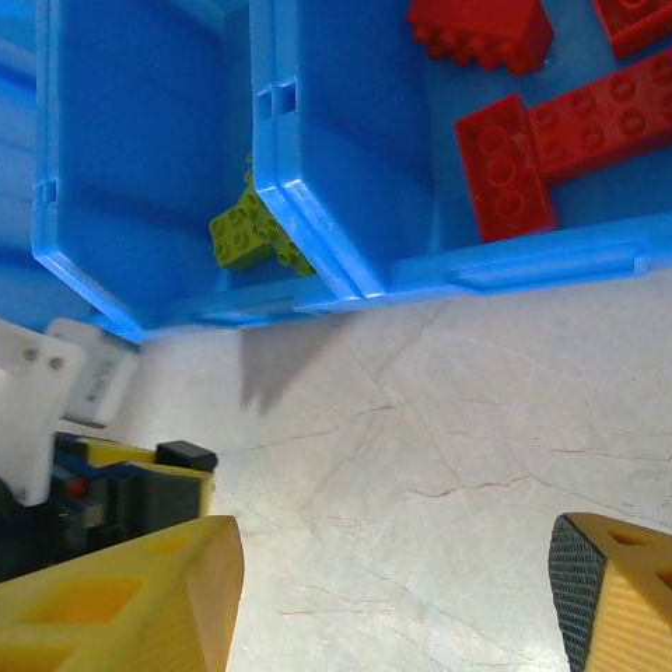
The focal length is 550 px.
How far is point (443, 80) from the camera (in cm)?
28.9
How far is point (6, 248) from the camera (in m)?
0.384
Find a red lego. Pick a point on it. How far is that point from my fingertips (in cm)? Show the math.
Where the fingertips would meet: pixel (397, 545), depth ~ 9.3 cm
Red lego: pixel (496, 34), depth ~ 24.4 cm
Forward = object depth - fingertip depth = 24.4 - 9.3 = 15.1 cm
Right of the fingertips ~ 4.7 cm
Down from the fingertips ~ -17.1 cm
Total distance = sqrt(forward**2 + right**2 + down**2) = sqrt(15.1**2 + 4.7**2 + (-17.1)**2) = 23.3 cm
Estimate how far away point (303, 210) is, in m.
0.205
